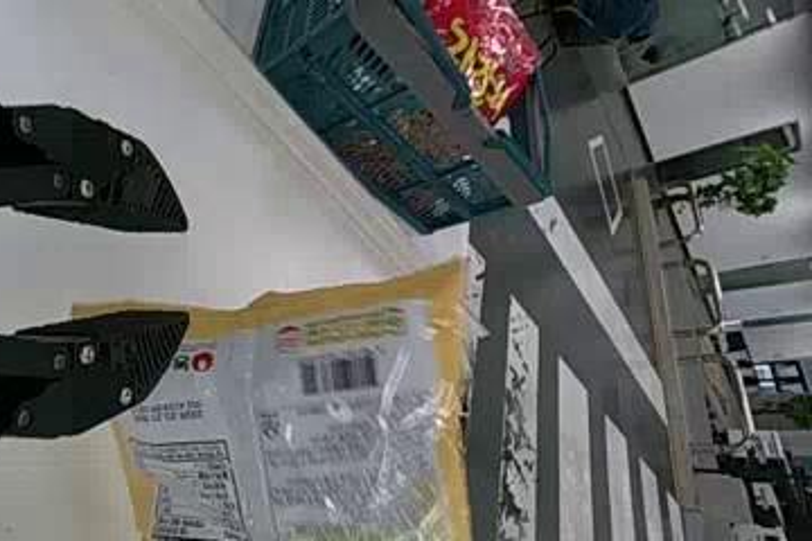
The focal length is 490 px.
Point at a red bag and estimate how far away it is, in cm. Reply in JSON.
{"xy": [481, 28], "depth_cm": 50.5}
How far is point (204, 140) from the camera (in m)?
0.383
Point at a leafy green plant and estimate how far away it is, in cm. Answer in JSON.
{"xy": [749, 185], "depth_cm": 688.3}
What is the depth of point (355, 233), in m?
0.502
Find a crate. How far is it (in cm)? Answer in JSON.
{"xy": [341, 86], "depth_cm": 41.4}
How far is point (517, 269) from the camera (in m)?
2.962
